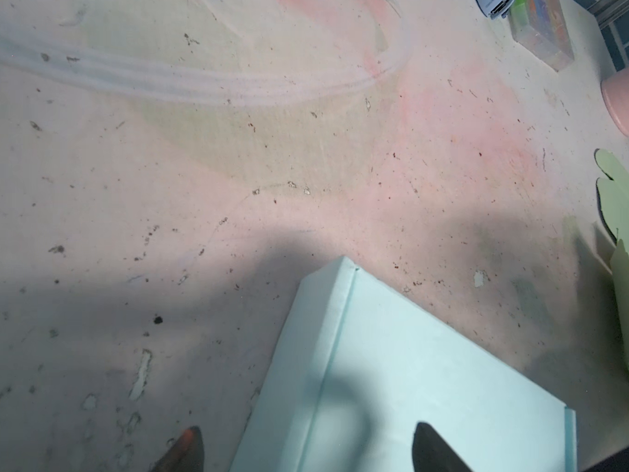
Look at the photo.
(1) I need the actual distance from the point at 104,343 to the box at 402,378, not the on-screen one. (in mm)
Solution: Straight line: 110 mm.
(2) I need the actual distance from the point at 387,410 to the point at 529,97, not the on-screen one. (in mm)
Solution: Straight line: 381 mm.
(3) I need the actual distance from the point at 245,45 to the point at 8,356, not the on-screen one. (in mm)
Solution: Straight line: 170 mm.
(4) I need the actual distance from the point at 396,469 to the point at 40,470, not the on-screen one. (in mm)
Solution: Straight line: 115 mm.
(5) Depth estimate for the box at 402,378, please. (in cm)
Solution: I'd estimate 11.4 cm.
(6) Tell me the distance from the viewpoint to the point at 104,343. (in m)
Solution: 0.107 m or so.
